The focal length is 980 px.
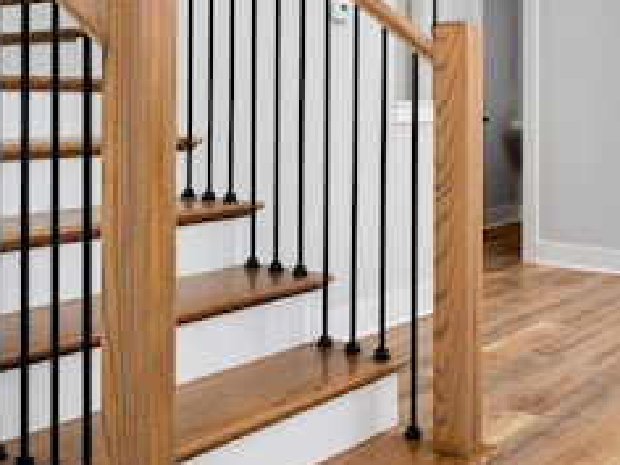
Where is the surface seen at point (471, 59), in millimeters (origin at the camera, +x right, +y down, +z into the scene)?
(363, -402, 2307)

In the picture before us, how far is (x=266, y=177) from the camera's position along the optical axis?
3601mm

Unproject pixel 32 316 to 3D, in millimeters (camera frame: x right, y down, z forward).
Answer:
(-615, 188, 2138)

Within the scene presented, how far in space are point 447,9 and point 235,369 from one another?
453 cm

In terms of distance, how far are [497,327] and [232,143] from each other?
180 centimetres

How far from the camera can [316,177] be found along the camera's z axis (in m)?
3.86

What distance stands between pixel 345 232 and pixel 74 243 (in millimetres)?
1853

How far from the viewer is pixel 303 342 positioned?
2.69m

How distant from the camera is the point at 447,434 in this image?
2.45 meters

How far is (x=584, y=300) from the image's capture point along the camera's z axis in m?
5.16

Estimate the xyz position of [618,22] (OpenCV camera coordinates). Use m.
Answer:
(1.70, -1.20, 5.77)

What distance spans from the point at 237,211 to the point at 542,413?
49.5 inches

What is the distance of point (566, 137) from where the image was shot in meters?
6.05

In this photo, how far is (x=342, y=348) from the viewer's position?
264cm

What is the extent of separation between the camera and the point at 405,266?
449 centimetres

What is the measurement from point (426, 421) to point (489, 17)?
208 inches

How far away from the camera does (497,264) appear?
6130 mm
